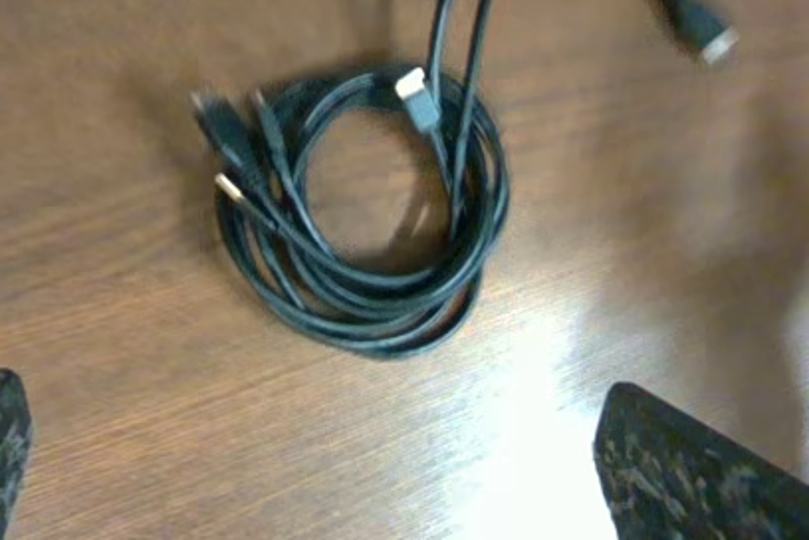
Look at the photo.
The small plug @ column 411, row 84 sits 216 millimetres from the gripper's fingertips.
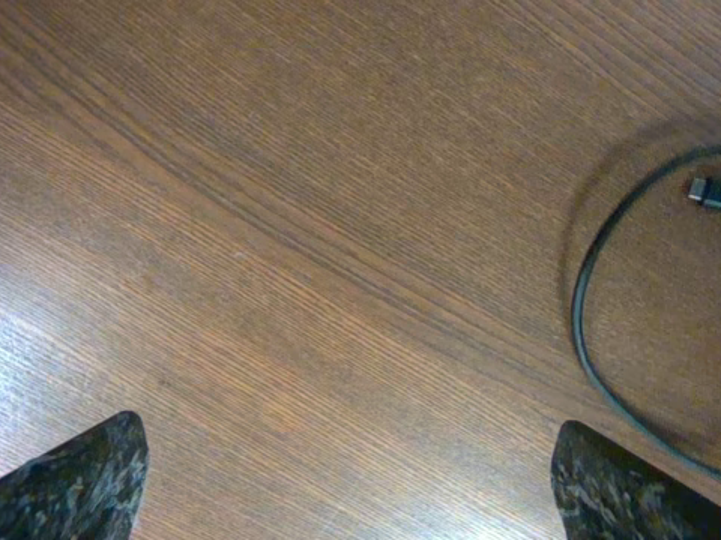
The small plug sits 268 millimetres from the gripper's fingertips.
